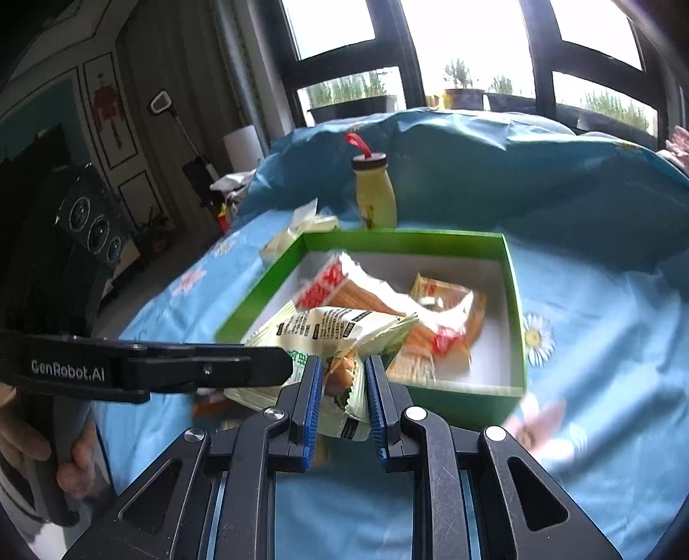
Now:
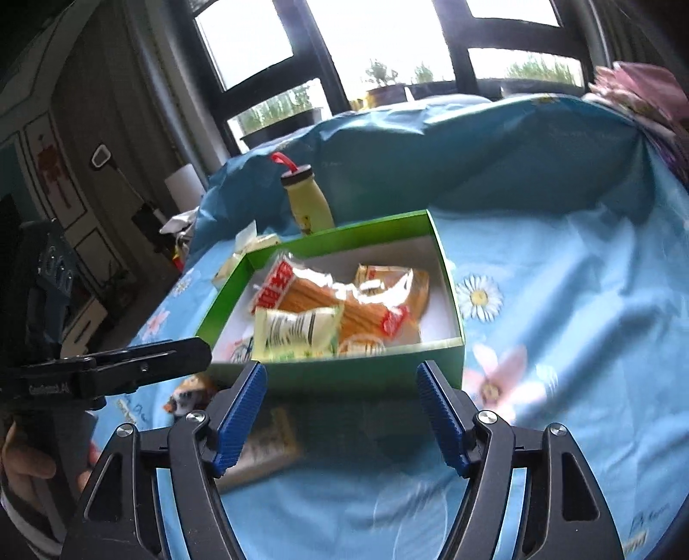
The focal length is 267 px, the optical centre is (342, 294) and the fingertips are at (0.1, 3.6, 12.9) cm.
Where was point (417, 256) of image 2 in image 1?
[480, 279]
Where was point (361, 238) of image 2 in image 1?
[426, 245]
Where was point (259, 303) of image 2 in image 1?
[306, 298]
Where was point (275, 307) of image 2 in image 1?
[323, 303]
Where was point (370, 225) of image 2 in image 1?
[439, 235]
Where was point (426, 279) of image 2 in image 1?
[484, 303]
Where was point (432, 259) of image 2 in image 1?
[495, 286]
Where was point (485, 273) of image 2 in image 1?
[542, 313]
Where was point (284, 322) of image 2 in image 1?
[338, 322]
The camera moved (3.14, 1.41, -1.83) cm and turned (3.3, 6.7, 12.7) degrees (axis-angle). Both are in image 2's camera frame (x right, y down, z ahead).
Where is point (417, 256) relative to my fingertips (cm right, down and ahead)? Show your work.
Match in image 1: (480, 279)
Lens distortion: too large to triangulate
Depth ~ 33.7 cm
Right of the camera ~ 9.9 cm
Down from the camera ~ -5.0 cm
Offset = (right, down, depth) - fingertips = (9.9, -5.0, 33.7) - (0.1, 3.6, 12.9) = (9.8, -8.6, 20.8) cm
Between the fingers? no
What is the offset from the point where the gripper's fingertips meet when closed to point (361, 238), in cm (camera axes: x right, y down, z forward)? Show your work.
Match in image 1: (426, 245)
Lens distortion: too large to triangulate
Depth ~ 34.0 cm
Right of the camera ~ 2.6 cm
Down from the camera ~ -7.4 cm
Offset = (right, down, depth) - fingertips = (2.6, -7.4, 34.0) - (0.1, 3.6, 12.9) = (2.5, -11.0, 21.1) cm
Between the fingers? no
